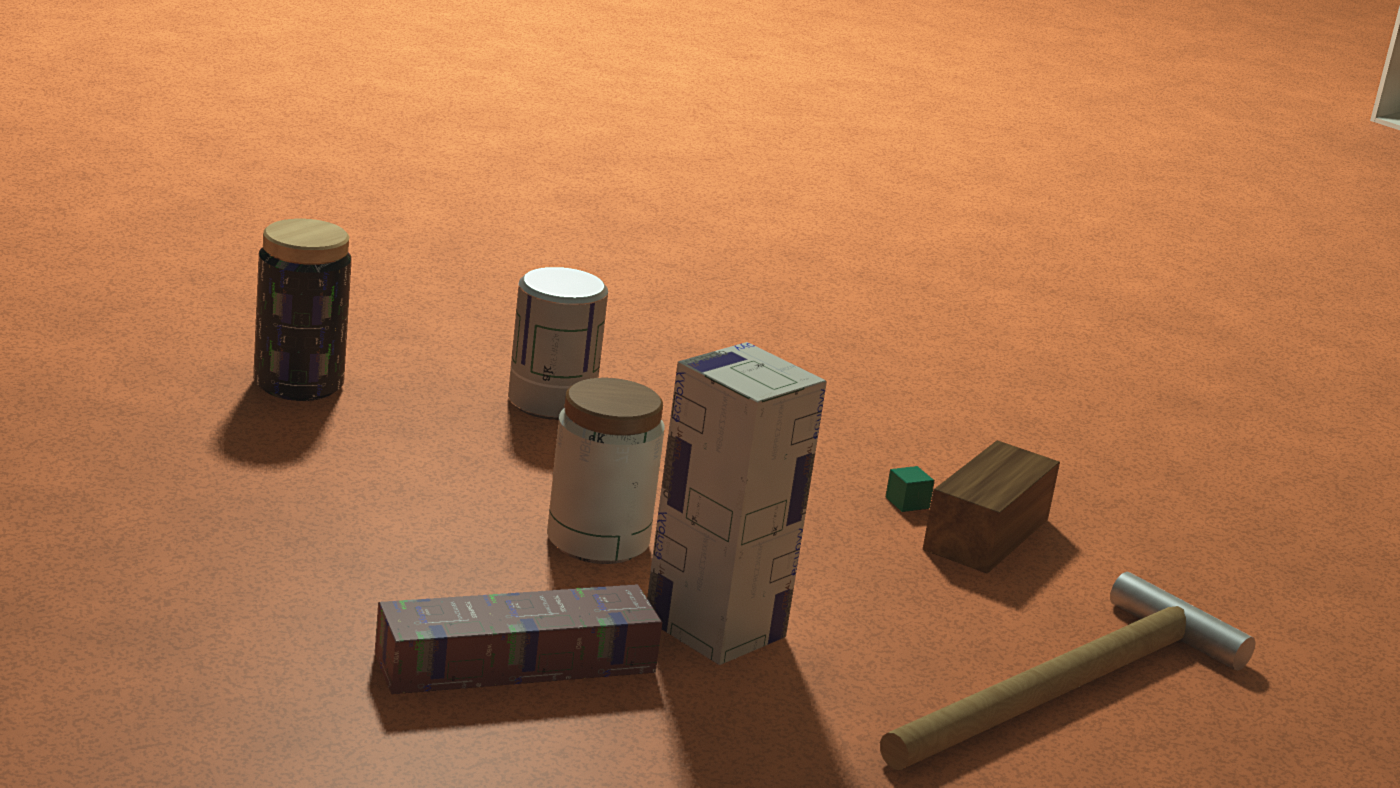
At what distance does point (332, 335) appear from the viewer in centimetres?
176.1

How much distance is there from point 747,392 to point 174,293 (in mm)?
745

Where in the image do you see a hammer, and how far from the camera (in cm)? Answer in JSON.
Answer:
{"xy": [1073, 670], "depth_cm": 148.5}

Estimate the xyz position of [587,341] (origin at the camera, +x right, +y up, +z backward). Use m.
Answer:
(-0.092, 0.043, -1.781)

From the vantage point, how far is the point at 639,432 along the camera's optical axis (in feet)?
5.08

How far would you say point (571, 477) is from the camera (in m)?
1.56

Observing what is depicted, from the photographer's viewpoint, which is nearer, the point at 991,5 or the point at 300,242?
the point at 300,242

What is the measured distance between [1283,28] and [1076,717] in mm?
2301

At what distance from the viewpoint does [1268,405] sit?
6.647 ft

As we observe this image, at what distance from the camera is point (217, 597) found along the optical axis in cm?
147.7

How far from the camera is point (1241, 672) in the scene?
5.104 ft

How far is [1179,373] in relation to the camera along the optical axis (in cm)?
207.2

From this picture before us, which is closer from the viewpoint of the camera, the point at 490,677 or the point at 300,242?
the point at 490,677

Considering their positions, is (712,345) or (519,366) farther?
(712,345)

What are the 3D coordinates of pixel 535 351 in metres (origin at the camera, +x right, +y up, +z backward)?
(-0.135, 0.035, -1.779)

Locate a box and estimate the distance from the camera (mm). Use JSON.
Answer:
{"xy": [516, 638], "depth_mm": 1407}

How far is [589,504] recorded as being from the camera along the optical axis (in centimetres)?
156.1

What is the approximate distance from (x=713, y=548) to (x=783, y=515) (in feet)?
0.17

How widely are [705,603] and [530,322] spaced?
15.30 inches
